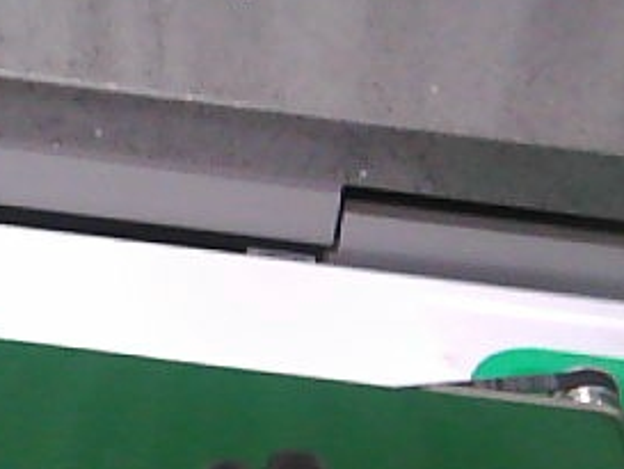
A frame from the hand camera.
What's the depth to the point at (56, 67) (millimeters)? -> It's roughly 574 mm from the lens.
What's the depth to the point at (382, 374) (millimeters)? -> It's roughly 552 mm from the lens.
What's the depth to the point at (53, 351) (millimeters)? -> It's roughly 425 mm from the lens.
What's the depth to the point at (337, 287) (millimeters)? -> It's roughly 607 mm from the lens.
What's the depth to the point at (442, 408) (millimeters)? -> It's roughly 427 mm from the lens.
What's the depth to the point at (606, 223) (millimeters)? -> It's roughly 621 mm from the lens.
